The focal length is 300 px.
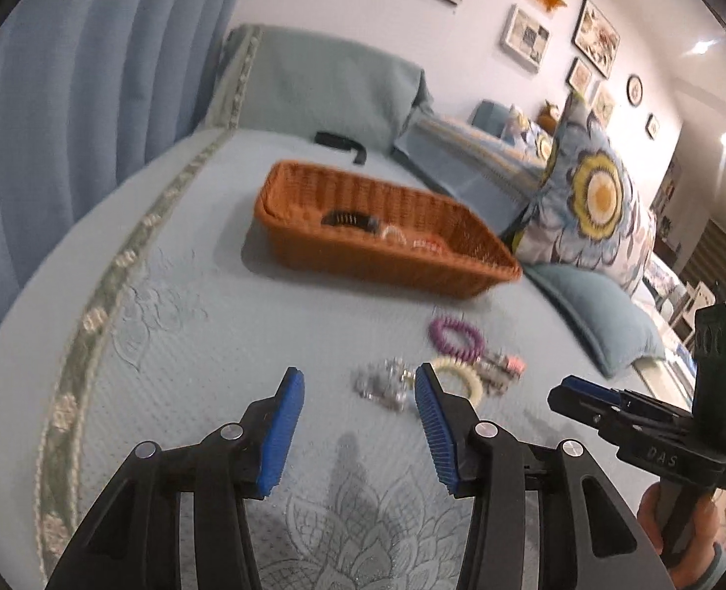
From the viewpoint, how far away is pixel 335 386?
204mm

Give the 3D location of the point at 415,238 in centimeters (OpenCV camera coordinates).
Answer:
(7.3, -7.9, 41.3)

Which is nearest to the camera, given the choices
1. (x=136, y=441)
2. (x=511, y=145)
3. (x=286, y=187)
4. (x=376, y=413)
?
(x=136, y=441)

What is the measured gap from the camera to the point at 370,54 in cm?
91.5

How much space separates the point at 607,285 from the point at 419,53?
1264 millimetres

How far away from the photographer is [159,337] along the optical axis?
0.185 meters

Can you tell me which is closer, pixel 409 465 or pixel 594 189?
pixel 409 465

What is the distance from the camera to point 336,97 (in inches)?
37.98

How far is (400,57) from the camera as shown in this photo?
96.9 centimetres

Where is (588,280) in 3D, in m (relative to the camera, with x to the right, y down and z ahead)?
(0.436, -0.029, 0.462)

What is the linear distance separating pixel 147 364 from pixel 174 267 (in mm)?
114

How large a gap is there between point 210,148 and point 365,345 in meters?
0.652

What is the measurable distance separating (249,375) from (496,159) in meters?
0.756

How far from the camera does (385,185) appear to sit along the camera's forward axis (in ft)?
1.331

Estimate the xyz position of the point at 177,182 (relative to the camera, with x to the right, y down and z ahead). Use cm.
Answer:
(-29.4, -18.0, 39.0)

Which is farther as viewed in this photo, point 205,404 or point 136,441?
point 205,404

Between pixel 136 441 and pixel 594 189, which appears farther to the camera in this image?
pixel 594 189

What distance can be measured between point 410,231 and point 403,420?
0.297 metres

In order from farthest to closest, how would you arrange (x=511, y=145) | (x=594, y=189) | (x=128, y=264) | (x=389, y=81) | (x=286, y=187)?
(x=511, y=145)
(x=389, y=81)
(x=594, y=189)
(x=286, y=187)
(x=128, y=264)

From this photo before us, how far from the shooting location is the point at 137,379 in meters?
0.153

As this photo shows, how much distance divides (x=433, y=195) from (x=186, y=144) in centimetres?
65.0

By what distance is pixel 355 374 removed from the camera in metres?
0.218

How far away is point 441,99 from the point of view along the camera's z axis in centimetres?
122.4
